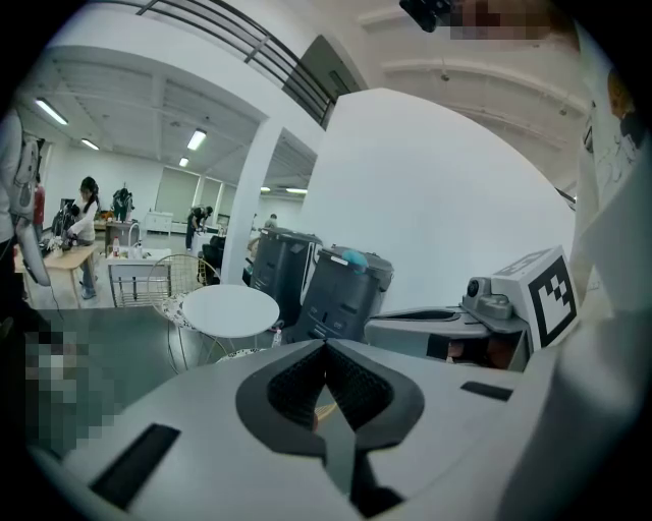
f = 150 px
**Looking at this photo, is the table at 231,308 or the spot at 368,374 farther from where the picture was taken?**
table at 231,308

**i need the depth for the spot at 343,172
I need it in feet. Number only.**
6.3

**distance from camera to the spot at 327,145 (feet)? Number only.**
6.9

